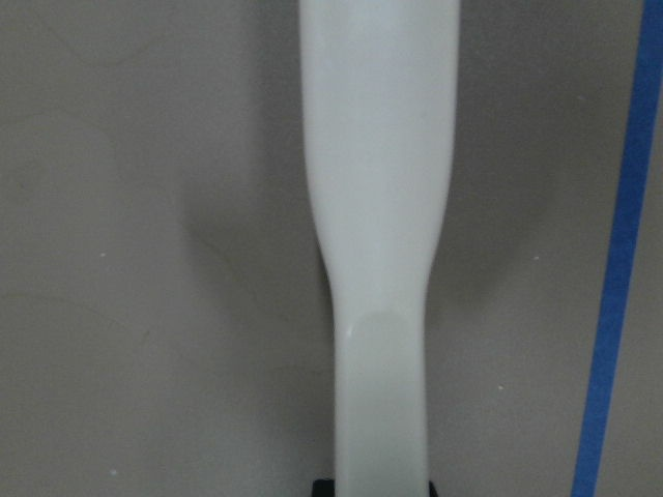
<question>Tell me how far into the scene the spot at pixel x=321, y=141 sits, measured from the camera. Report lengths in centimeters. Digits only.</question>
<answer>11.7</answer>
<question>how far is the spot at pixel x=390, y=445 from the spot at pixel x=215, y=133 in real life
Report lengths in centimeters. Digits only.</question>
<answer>12.5</answer>
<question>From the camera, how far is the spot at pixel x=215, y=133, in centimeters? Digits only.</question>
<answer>18.1</answer>
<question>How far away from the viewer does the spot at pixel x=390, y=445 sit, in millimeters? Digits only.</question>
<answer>120</answer>
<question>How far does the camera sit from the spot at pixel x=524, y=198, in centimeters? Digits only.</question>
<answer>18.0</answer>
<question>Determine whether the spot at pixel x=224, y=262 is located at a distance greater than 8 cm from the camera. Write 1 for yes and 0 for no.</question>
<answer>1</answer>
